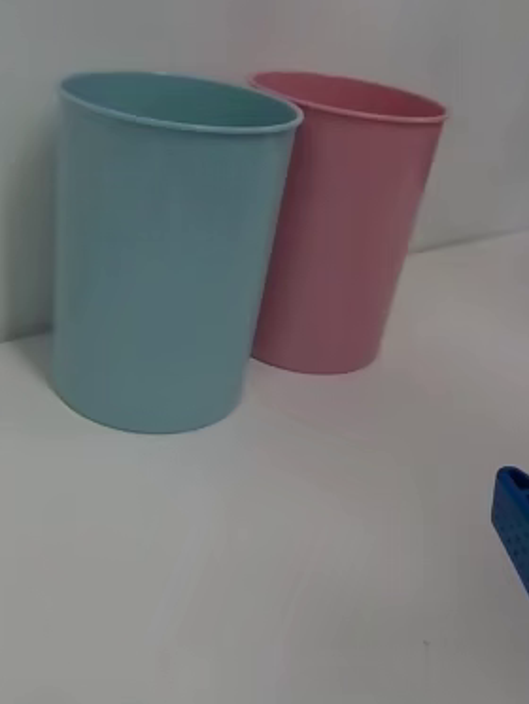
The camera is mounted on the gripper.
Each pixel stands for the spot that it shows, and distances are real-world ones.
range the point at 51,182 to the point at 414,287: 16.5 inches.
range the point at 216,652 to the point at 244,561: 2.5 inches.
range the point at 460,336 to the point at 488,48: 13.4 inches.
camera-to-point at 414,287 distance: 31.9 inches.
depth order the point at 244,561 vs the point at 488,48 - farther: The point at 488,48.
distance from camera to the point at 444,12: 29.1 inches.
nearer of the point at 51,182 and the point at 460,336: The point at 51,182.
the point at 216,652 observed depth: 14.4 inches.
